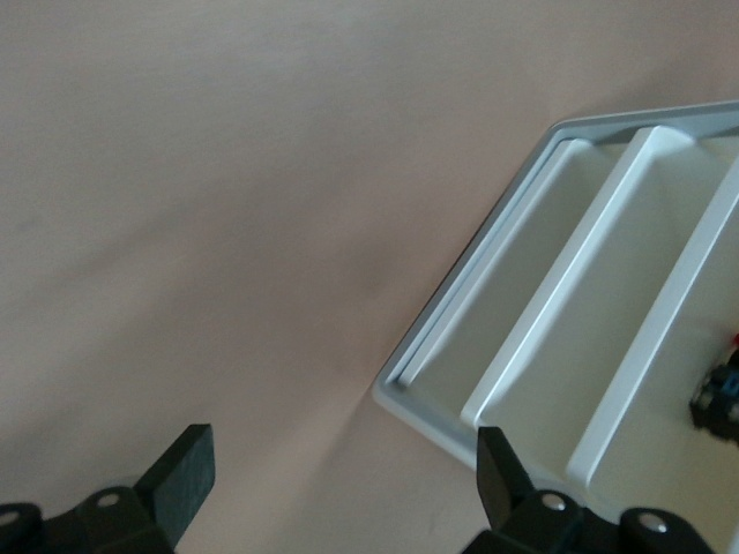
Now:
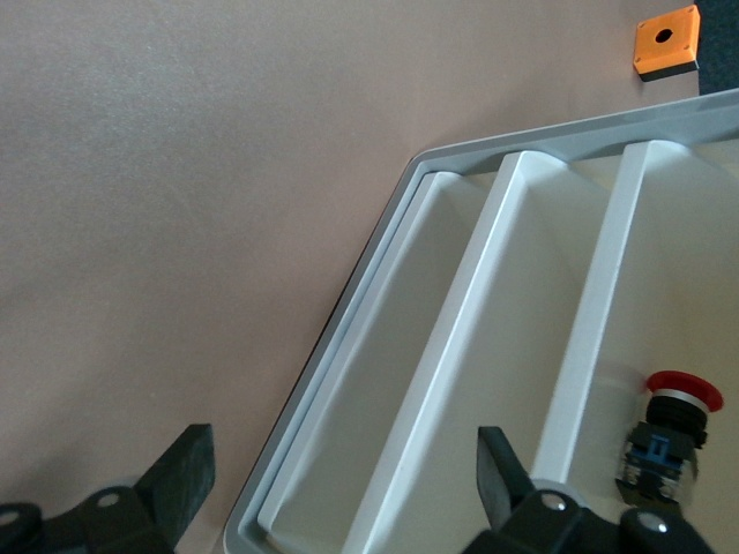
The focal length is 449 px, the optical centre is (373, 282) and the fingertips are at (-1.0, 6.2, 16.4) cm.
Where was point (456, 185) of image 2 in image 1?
[588, 152]
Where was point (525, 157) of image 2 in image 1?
[657, 132]
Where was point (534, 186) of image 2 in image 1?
[659, 158]
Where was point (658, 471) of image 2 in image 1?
[730, 400]
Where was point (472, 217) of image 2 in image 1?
[598, 183]
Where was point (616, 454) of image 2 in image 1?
[693, 384]
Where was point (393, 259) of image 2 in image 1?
[522, 211]
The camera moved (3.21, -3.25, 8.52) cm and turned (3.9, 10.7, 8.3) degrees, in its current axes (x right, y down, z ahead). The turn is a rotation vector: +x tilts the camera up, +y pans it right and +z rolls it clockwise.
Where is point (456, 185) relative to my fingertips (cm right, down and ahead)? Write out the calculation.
In image 1: (588, 152)
Lens distortion: small, but there's too little parallax to triangulate reliably
Estimated depth ~ 30.5 cm
Right of the camera = (x - centre x) * depth / focal length = (456 - 373) * 30.5 / 449 = 5.6 cm
Down from the camera = (y - centre y) * depth / focal length = (185 - 282) * 30.5 / 449 = -6.6 cm
From the fingertips = (right, down, depth) - fingertips = (5.6, -6.6, 30.5) - (-1.0, 6.2, 16.4) = (6.6, -12.8, 14.1) cm
Between the fingers? no
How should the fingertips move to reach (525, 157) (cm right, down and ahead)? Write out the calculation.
In image 1: (657, 132)
Lens distortion: small, but there's too little parallax to triangulate reliably
Estimated depth ~ 26.0 cm
Right of the camera = (x - centre x) * depth / focal length = (525 - 373) * 26.0 / 449 = 8.8 cm
Down from the camera = (y - centre y) * depth / focal length = (157 - 282) * 26.0 / 449 = -7.2 cm
From the fingertips = (right, down, depth) - fingertips = (8.8, -7.2, 26.0) - (-1.0, 6.2, 16.4) = (9.8, -13.4, 9.6) cm
Between the fingers? no
